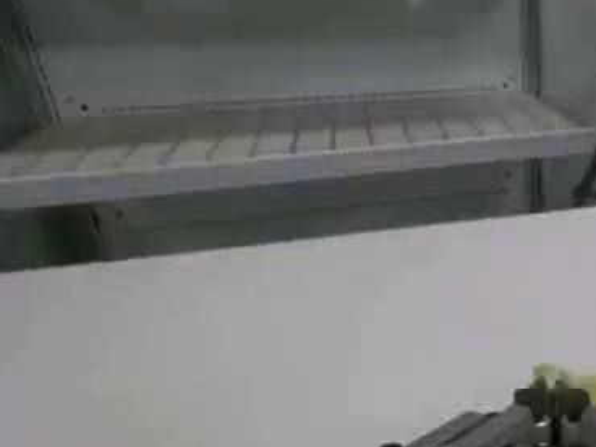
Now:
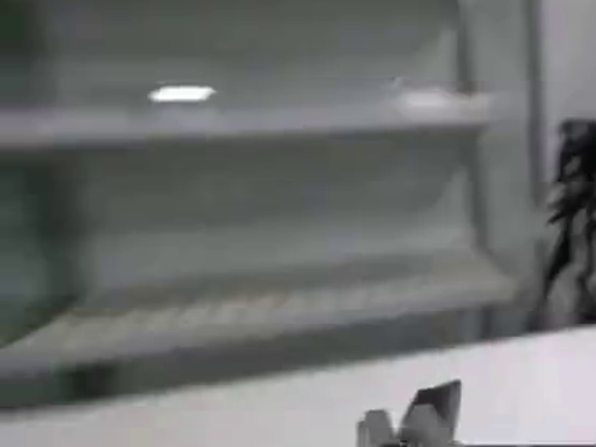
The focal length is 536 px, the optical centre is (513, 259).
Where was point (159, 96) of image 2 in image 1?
out of view
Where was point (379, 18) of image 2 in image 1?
out of view
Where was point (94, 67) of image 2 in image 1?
out of view
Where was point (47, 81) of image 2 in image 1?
out of view
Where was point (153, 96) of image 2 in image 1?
out of view
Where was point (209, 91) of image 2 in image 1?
out of view
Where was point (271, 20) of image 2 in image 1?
out of view
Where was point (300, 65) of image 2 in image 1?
out of view
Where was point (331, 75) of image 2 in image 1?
out of view
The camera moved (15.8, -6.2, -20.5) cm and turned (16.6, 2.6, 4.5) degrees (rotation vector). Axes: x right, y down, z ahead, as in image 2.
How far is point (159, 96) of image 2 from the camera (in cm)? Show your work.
Same point in image 1: out of view, so can't triangulate
Depth ≈ 108.6 cm
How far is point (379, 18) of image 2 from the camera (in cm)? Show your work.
Same point in image 1: out of view, so can't triangulate
Depth ≈ 117.8 cm
